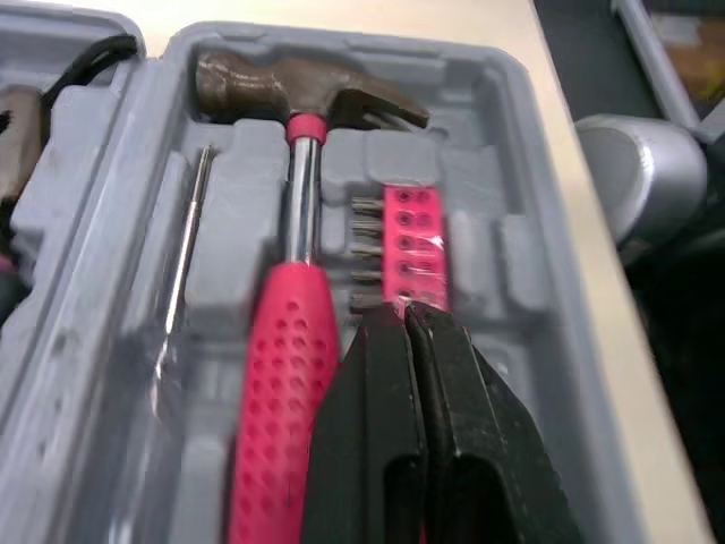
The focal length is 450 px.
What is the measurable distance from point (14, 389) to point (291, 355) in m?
0.06

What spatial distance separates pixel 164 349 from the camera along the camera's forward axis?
0.10 meters

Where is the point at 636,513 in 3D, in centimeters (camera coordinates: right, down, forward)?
(5.3, 4.8, 8.8)

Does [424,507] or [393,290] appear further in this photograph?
[393,290]

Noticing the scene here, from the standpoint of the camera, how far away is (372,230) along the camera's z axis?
123 millimetres

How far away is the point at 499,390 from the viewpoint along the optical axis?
0.07 meters

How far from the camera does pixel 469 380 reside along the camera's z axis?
6.6cm

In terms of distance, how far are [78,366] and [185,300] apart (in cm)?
2.5

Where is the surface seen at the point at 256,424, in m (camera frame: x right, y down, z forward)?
(-0.023, 0.031, 0.092)

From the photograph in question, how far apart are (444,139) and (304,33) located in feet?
0.20

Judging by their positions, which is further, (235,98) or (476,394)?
(235,98)

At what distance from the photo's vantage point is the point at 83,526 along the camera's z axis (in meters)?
0.08

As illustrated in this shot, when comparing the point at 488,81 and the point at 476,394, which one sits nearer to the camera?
the point at 476,394

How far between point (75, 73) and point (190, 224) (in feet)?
0.22

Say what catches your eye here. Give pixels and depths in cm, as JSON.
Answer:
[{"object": "hammer", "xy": [289, 283], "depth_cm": 10.7}, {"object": "pink bit strip", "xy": [410, 244], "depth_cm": 11.7}]

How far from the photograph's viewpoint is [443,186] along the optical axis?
0.13 m

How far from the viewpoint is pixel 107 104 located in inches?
5.00

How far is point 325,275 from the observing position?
11.3cm
